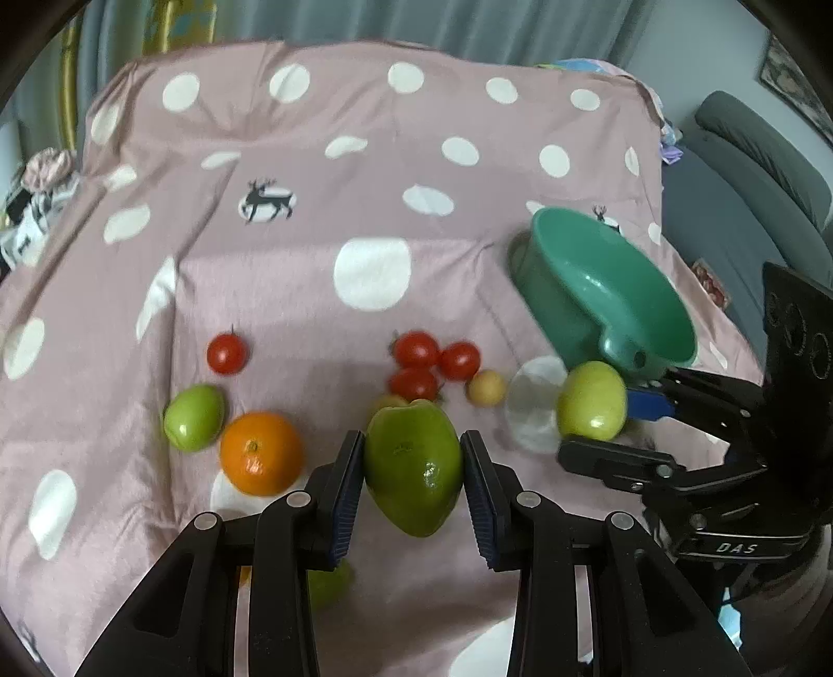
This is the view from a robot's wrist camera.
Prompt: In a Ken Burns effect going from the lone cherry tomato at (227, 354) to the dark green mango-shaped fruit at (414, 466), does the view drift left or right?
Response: right

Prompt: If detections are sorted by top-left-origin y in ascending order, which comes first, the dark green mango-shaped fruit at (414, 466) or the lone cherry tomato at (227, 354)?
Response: the lone cherry tomato

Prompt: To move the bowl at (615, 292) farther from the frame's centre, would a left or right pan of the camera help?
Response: left

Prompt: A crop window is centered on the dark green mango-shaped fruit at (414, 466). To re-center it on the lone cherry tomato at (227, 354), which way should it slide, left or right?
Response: left

